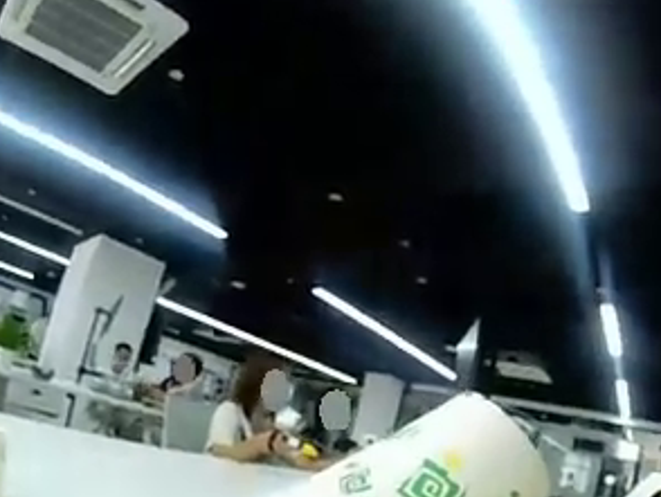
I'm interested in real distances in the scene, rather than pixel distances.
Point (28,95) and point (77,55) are 104 centimeters apart.
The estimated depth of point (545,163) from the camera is 258 centimeters.
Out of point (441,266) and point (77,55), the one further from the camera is point (441,266).
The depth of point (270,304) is 546 centimeters.
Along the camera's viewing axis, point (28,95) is 291 centimeters out.
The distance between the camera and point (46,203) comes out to 469 centimeters.
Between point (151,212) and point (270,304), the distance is 181 centimeters.
